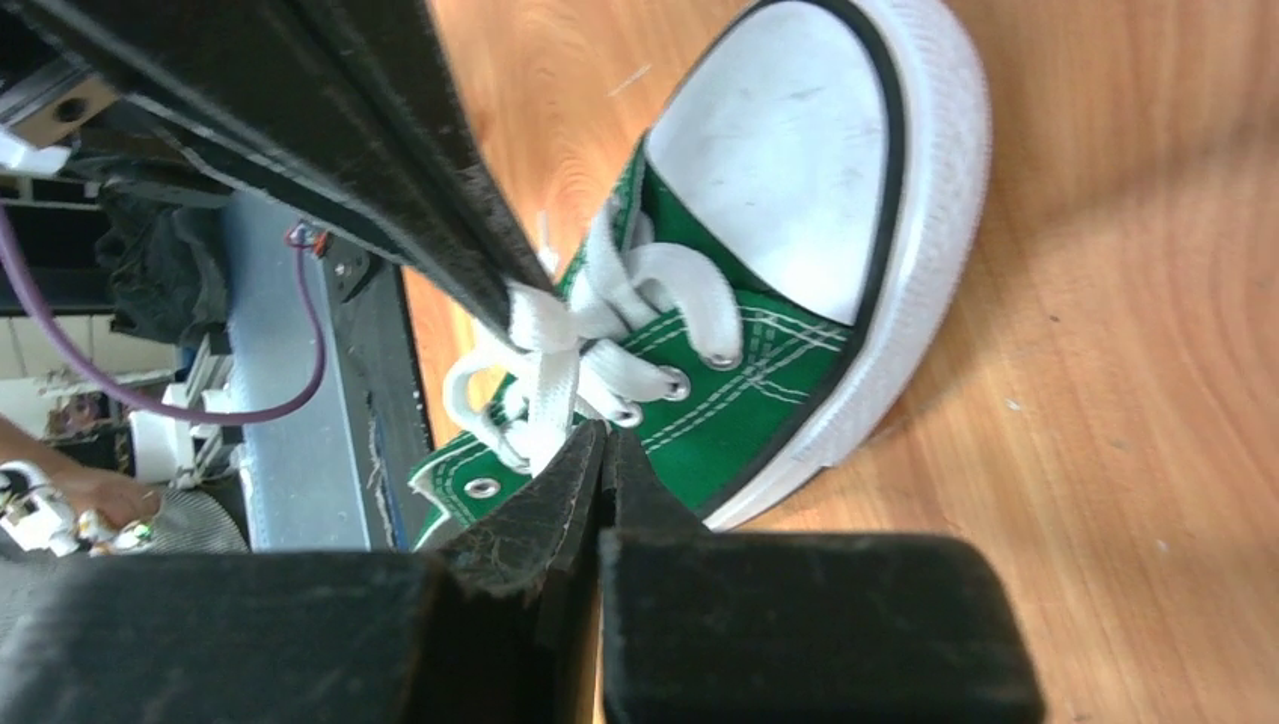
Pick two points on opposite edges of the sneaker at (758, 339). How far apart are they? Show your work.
Actual size ≈ 8.2 cm
Edges: (604, 209), (868, 432)
Size in pixels = √((868 - 604)² + (432 - 209)²) = 346 px
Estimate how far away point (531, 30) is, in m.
0.264
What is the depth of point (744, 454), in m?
0.158
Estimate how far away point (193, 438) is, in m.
0.960
